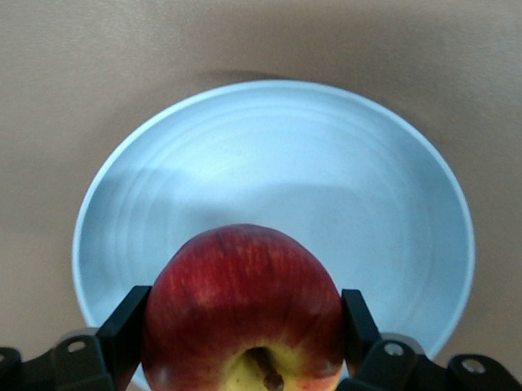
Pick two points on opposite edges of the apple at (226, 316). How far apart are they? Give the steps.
Actual size ≈ 6.7 cm
Opposite edges: (145, 316), (342, 316)
Size in pixels = 342 − 145 = 197 px
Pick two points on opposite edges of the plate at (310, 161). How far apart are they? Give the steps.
Actual size ≈ 18.9 cm
Opposite edges: (87, 193), (472, 229)
Size in pixels = √((472 − 87)² + (229 − 193)²) = 387 px
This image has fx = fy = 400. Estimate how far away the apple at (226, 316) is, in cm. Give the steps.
Depth = focal length × actual size / size in pixels = 400 × 6.7 / 197 = 13.6 cm
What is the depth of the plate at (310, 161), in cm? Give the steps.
Depth = focal length × actual size / size in pixels = 400 × 18.9 / 387 = 19.5 cm
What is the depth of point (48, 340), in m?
0.245
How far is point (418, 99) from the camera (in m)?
0.201
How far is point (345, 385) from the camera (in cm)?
8.8
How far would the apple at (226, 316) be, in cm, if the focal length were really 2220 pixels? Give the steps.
Depth = focal length × actual size / size in pixels = 2220 × 6.7 / 197 = 75.5 cm
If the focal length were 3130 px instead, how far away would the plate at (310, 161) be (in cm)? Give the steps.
Depth = focal length × actual size / size in pixels = 3130 × 18.9 / 387 = 152.9 cm
